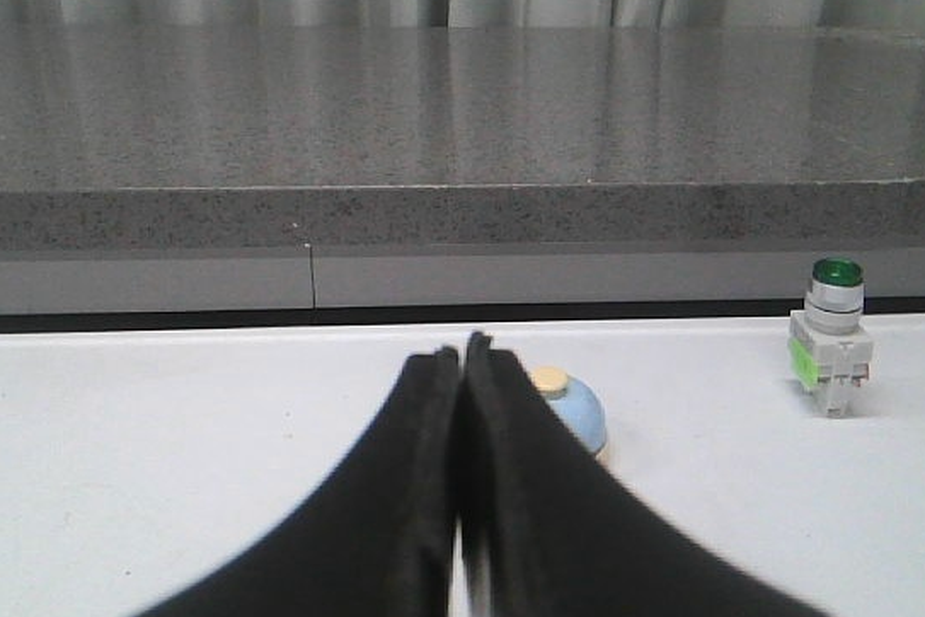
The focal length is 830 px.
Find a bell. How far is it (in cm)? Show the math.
Position in the image: (576, 409)
Endpoints: (543, 366), (607, 440)
Size in pixels = sqrt((607 - 543)**2 + (440 - 366)**2) = 98 px
Actual size ~ 4.6 cm
Depth = focal length * actual size / size in pixels = 830 * 4.6 / 98 = 39.0 cm
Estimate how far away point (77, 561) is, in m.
0.36
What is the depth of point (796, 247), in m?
0.54
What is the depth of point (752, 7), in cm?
115.7
